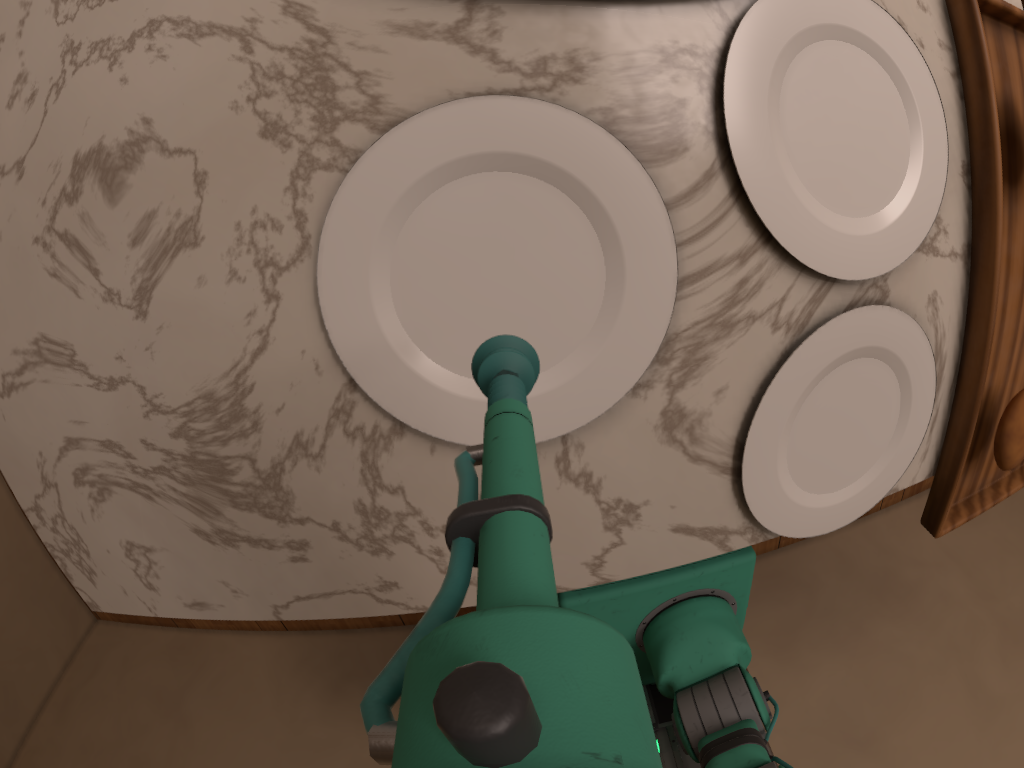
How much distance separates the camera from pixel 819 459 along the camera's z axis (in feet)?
1.663

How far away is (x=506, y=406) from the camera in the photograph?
6.75 inches

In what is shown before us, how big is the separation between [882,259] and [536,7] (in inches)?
16.86

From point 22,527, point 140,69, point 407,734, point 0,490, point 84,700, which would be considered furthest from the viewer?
point 22,527

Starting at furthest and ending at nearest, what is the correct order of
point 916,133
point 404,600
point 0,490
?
point 0,490 > point 404,600 > point 916,133

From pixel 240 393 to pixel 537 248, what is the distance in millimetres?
332

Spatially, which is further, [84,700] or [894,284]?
[84,700]

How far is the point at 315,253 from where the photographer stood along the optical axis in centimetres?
39.9

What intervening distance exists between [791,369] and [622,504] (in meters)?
0.237

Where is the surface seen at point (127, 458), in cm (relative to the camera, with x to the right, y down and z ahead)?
(-49.0, 9.5, 47.5)

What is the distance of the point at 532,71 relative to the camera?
346 millimetres

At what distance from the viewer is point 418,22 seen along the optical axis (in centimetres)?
32.4

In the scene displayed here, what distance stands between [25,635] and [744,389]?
3285 mm

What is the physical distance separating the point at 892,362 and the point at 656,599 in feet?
1.506

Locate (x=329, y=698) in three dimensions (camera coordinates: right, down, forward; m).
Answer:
(-0.719, 1.239, 1.532)

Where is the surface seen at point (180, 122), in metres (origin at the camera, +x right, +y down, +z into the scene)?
(-0.316, -0.249, 0.337)

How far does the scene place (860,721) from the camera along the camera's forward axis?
98.9cm

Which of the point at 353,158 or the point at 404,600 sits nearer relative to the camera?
the point at 353,158

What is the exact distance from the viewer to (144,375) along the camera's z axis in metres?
0.434

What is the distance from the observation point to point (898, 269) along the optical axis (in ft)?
1.378

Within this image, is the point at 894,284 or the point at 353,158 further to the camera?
the point at 894,284

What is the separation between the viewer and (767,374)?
0.464m

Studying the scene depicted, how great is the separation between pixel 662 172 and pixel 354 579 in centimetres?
56.9
